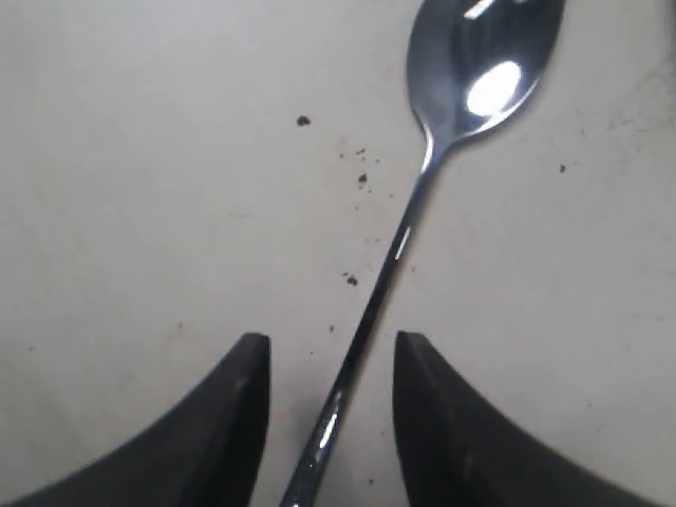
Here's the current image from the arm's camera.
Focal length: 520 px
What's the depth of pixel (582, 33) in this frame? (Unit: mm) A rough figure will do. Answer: about 152 mm
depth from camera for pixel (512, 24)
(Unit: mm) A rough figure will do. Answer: about 150 mm
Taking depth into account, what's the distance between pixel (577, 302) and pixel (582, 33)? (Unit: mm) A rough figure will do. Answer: about 79 mm
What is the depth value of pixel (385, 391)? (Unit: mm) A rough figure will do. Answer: about 156 mm
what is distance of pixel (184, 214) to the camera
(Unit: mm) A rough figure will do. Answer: about 151 mm
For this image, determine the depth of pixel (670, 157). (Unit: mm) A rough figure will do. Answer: about 155 mm
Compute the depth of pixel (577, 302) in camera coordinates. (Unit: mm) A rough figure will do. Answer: about 156 mm
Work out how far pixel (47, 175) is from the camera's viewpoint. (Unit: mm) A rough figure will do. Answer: about 149 mm
